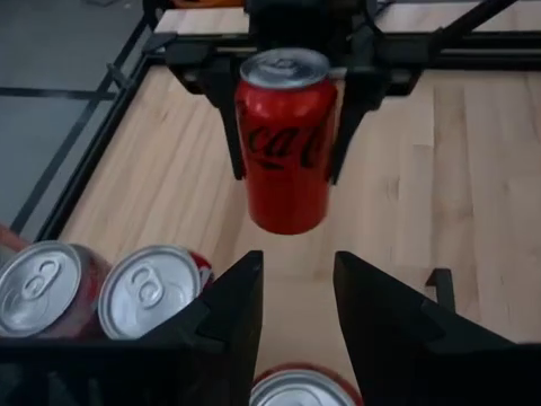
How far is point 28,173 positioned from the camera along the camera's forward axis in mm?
1851

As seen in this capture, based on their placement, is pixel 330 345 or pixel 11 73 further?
pixel 11 73

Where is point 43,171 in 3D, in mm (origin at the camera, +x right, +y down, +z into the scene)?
(-1158, -158, 1841)

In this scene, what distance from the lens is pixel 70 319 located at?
0.184m

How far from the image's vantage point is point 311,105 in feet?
0.625

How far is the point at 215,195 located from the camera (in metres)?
0.533

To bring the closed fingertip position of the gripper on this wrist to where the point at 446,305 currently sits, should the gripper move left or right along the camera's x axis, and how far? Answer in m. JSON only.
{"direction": "right", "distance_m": 0.112}

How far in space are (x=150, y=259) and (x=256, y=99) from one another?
0.101m

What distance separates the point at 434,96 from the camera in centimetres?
57.4

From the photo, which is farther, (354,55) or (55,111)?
(55,111)

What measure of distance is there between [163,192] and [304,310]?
0.904 ft

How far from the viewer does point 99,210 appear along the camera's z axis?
54.7 centimetres

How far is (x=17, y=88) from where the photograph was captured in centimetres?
226.0

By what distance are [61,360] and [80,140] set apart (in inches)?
85.14

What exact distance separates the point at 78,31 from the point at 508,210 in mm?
2912

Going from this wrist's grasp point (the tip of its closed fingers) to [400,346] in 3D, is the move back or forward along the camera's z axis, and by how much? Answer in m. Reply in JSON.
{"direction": "back", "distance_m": 0.044}

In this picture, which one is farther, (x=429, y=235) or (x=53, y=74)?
(x=53, y=74)

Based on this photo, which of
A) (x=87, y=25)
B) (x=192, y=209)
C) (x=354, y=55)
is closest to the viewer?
(x=354, y=55)

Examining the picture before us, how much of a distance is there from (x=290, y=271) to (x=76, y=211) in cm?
34.3

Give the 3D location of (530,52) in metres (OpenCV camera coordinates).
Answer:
(0.417, -0.242, 0.584)

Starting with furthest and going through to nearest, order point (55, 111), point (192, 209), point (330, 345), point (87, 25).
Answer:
point (87, 25)
point (55, 111)
point (192, 209)
point (330, 345)

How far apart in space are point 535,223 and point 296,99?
0.407 metres

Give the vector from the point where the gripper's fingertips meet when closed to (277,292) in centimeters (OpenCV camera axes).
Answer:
(-0.1, 8.9, 33.2)

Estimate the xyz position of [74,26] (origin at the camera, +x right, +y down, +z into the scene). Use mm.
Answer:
(-1387, -1251, 2566)

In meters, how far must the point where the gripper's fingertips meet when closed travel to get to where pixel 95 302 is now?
0.136

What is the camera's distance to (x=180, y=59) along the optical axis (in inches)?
10.24

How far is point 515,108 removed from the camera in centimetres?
53.9
